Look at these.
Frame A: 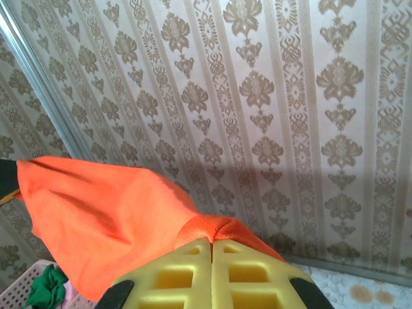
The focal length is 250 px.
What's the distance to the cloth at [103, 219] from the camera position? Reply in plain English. Somewhere near 26.7 centimeters.
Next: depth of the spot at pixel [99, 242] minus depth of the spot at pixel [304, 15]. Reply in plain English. Around -13.3 centimeters, I think.
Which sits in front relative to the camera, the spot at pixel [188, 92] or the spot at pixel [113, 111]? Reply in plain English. It looks like the spot at pixel [188, 92] is nearer.
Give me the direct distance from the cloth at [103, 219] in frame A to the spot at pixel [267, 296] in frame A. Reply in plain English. 24.6 centimeters or so.
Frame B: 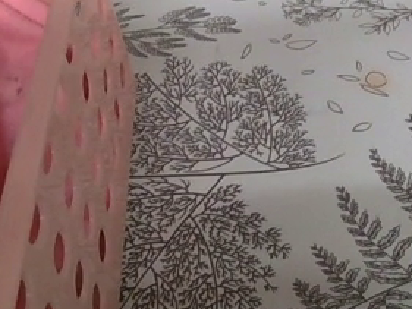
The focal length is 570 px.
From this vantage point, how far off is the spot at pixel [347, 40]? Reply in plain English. It's 21.3 centimeters away.
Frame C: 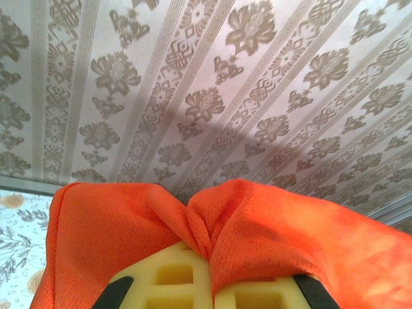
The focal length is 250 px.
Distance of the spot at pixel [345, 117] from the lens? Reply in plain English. Depth: 46.0 centimeters.
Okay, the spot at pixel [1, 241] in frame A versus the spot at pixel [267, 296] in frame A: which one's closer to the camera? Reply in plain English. Going with the spot at pixel [267, 296] in frame A.
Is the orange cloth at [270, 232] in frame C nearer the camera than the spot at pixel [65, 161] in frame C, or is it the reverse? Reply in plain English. the orange cloth at [270, 232] in frame C
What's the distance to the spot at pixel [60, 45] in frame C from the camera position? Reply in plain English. Its depth is about 31.6 centimeters.
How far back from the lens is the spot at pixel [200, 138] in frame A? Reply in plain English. Approximately 60.4 centimeters.
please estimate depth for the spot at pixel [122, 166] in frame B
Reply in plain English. The camera is 18.2 centimeters from the spot at pixel [122, 166] in frame B.
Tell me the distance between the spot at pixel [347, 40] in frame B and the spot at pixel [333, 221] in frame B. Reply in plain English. I get 7.6 centimeters.
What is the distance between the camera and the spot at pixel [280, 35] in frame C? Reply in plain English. It's roughly 33.4 centimeters from the lens.
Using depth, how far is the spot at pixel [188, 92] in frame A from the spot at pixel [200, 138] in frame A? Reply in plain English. Around 11.4 centimeters.
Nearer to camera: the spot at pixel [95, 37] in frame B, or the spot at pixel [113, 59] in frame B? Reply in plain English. The spot at pixel [95, 37] in frame B sits closer.
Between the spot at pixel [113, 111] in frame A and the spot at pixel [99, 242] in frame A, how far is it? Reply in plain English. About 51.5 centimeters apart.
